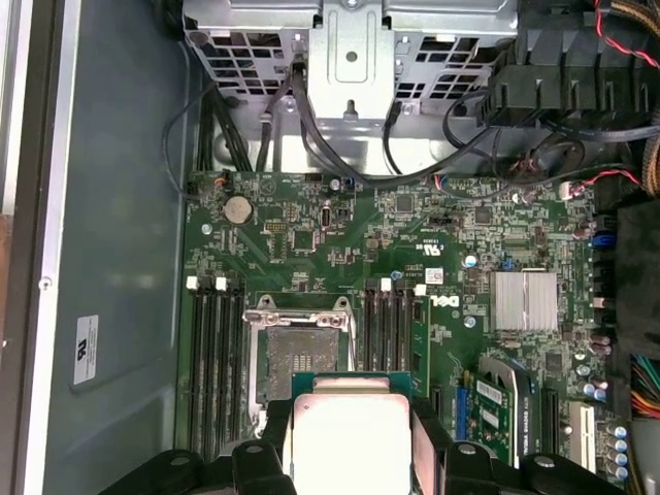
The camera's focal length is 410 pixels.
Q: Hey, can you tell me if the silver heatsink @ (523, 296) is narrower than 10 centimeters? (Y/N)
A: Y
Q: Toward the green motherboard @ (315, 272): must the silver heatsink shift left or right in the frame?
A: left
